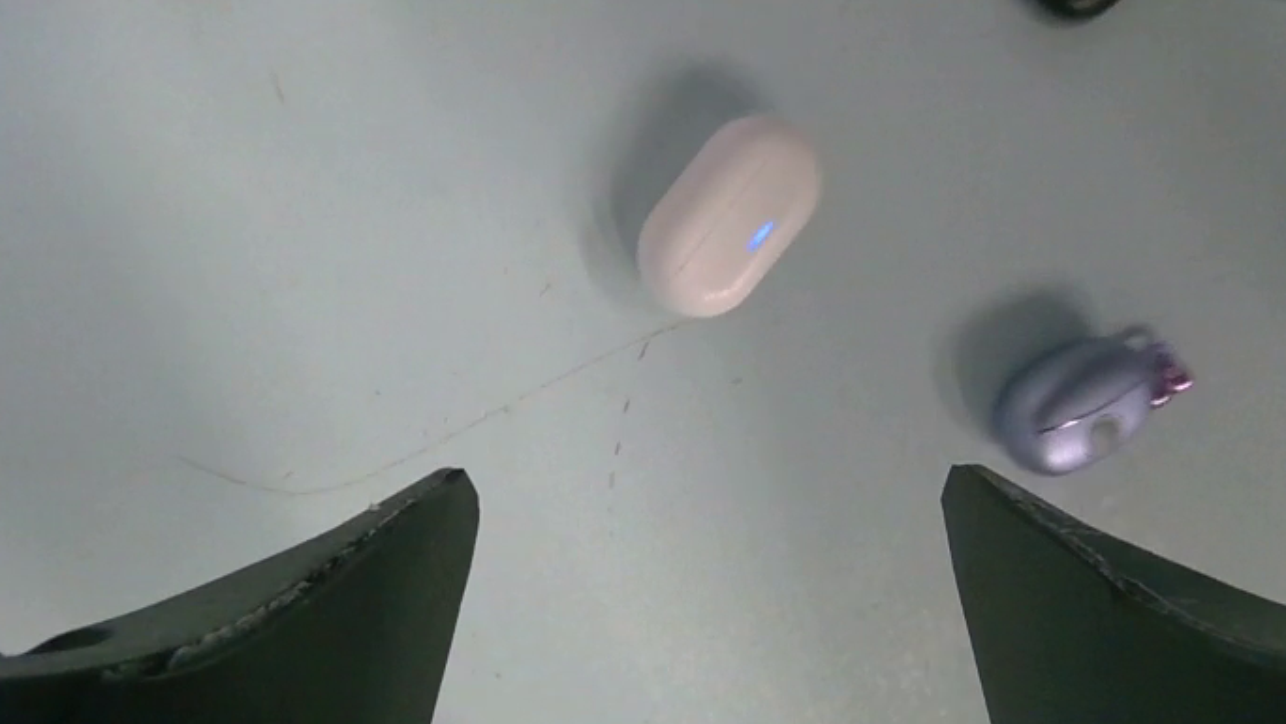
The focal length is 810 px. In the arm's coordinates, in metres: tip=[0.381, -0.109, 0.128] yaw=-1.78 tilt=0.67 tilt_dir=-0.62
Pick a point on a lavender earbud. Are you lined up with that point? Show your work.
Lavender earbud: pixel (1164, 382)
Going straight down, the gripper lands at: (598, 347)
Error right in the picture ≈ 0.232 m
Error up in the picture ≈ -0.030 m
Picture right, in the arm's axes = (cos(yaw), sin(yaw)) = (cos(-1.78), sin(-1.78)) = (-0.208, -0.978)
Picture up, in the arm's axes = (-sin(yaw), cos(yaw)) = (0.978, -0.208)
Move = error right × picture right + error up × picture up = 0.232 × (-0.208, -0.978) + (-0.030) × (0.978, -0.208) = (-0.078, -0.221) m
Goal = tip + move = (0.381, -0.109) + (-0.078, -0.221) = (0.303, -0.330) m
Length of the move = √((-0.078)² + (-0.221)²) = 0.234 m
Lined up (within 0.02 m)? 0.234 ≥ 0.02, so no
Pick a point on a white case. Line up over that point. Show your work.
White case: pixel (728, 215)
Going straight down, the gripper lands at: (598, 347)
Error right in the picture ≈ 0.036 m
Error up in the picture ≈ 0.042 m
Picture right, in the arm's axes = (cos(yaw), sin(yaw)) = (cos(-1.78), sin(-1.78)) = (-0.208, -0.978)
Picture up, in the arm's axes = (-sin(yaw), cos(yaw)) = (0.978, -0.208)
Move = error right × picture right + error up × picture up = 0.036 × (-0.208, -0.978) + 0.042 × (0.978, -0.208) = (0.034, -0.044) m
Goal = tip + move = (0.381, -0.109) + (0.034, -0.044) = (0.415, -0.153) m
Length of the move = √(0.034² + (-0.044)²) = 0.056 m
Lined up before the move (within 0.02 m)? 0.056 ≥ 0.02, so no
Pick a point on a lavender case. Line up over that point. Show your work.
Lavender case: pixel (1074, 405)
Going straight down, the gripper lands at: (598, 347)
Error right in the picture ≈ 0.172 m
Error up in the picture ≈ -0.029 m
Picture right, in the arm's axes = (cos(yaw), sin(yaw)) = (cos(-1.78), sin(-1.78)) = (-0.208, -0.978)
Picture up, in the arm's axes = (-sin(yaw), cos(yaw)) = (0.978, -0.208)
Move = error right × picture right + error up × picture up = 0.172 × (-0.208, -0.978) + (-0.029) × (0.978, -0.208) = (-0.064, -0.162) m
Goal = tip + move = (0.381, -0.109) + (-0.064, -0.162) = (0.317, -0.271) m
Length of the move = √((-0.064)² + (-0.162)²) = 0.174 m
Lined up before the move (within 0.02 m)? 0.174 ≥ 0.02, so no
